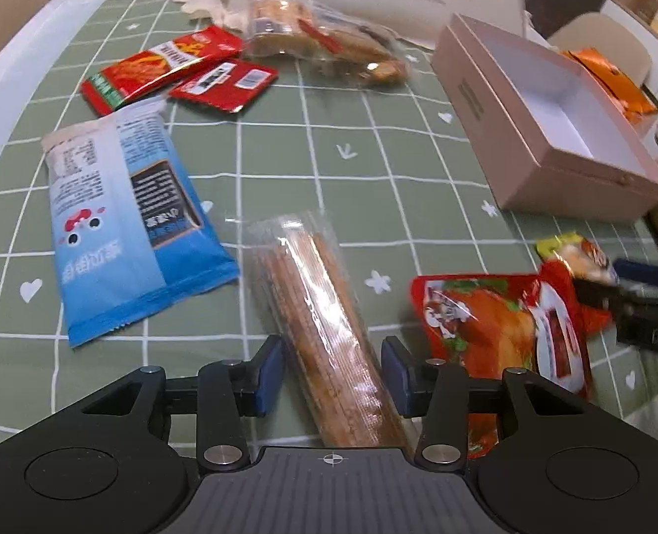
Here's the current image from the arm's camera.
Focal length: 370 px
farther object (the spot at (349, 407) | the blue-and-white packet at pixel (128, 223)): The blue-and-white packet at pixel (128, 223)
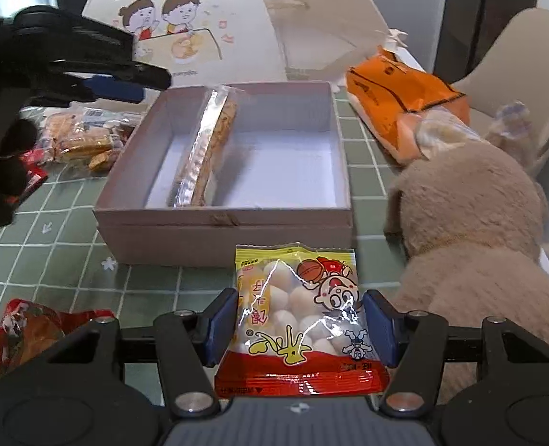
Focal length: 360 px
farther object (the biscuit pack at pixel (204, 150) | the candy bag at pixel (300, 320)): The biscuit pack
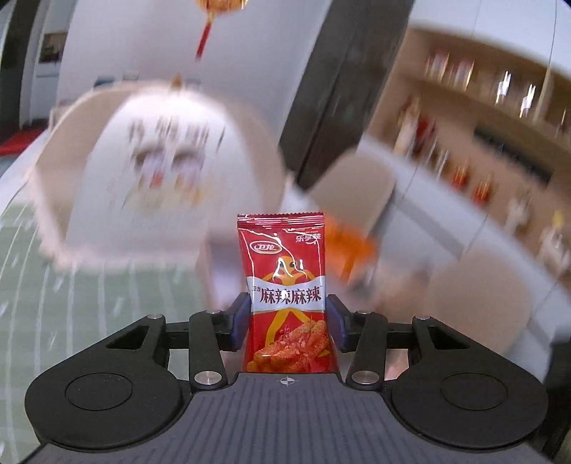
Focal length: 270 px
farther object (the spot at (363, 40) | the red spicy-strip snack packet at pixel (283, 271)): The spot at (363, 40)
